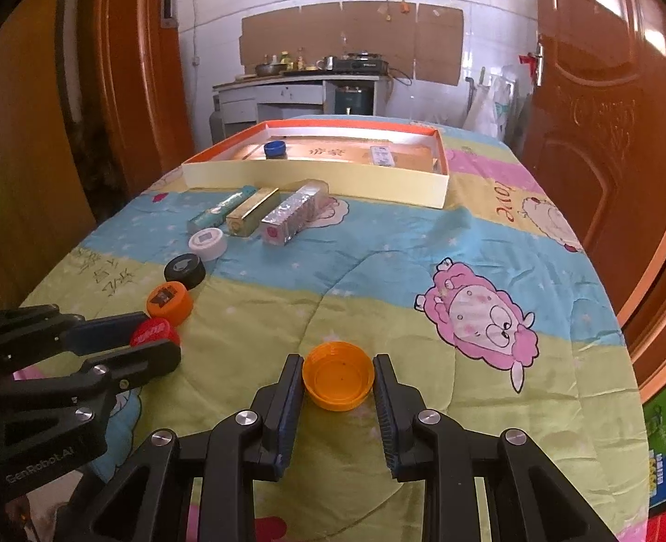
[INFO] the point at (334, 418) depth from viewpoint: 11.1 cm
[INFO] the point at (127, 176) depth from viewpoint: 30.9 cm
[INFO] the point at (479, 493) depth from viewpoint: 7.7 cm
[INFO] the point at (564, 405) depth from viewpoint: 10.1 cm
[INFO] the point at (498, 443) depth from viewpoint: 6.2 cm
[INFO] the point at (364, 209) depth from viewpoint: 24.8 cm
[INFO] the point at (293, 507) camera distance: 8.0 cm
